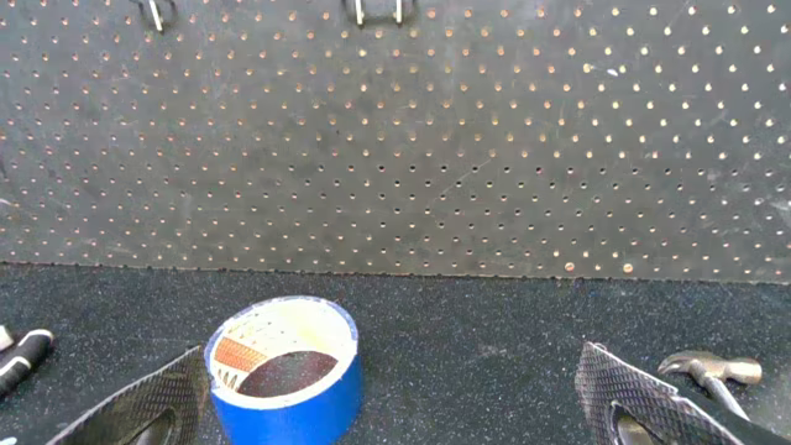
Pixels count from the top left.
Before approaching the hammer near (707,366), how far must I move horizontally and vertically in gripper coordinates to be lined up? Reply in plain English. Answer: To line the gripper up with the hammer near (707,366) in its own frame, it should move 8.1 inches right and 5.3 inches down.
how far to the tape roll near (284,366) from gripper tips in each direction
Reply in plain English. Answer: Move 3.2 inches left, 6.0 inches down and 5.3 inches forward.
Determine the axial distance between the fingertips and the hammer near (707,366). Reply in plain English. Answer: Estimated 4.8 inches.
